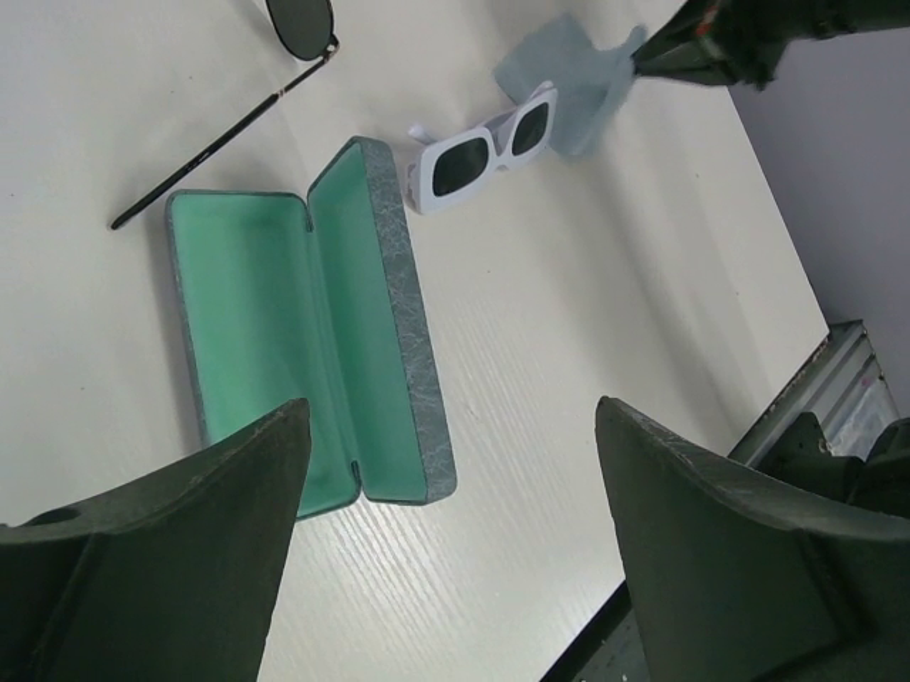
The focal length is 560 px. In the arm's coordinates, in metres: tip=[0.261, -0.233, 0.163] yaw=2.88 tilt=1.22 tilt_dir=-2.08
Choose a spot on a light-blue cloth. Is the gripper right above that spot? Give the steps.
Light-blue cloth: at (592, 78)
Spot straight below the gripper: (289, 450)
Gap right in the image ≈ 0.226 m
Gap up in the image ≈ 0.312 m
Image right, in the arm's axes = (cos(yaw), sin(yaw)) = (cos(2.88), sin(2.88)) = (-0.966, 0.259)
Image up, in the arm's axes = (-sin(yaw), cos(yaw)) = (-0.259, -0.966)
Move = gap right × image right + gap up × image up = 0.226 × (-0.966, 0.259) + 0.312 × (-0.259, -0.966) = (-0.299, -0.243) m
New position = tip + move = (0.261, -0.233) + (-0.299, -0.243) = (-0.038, -0.476) m
Length of the move = √((-0.299)² + (-0.243)²) = 0.385 m
Lined up (within 0.02 m)? 0.385 ≥ 0.02, so no
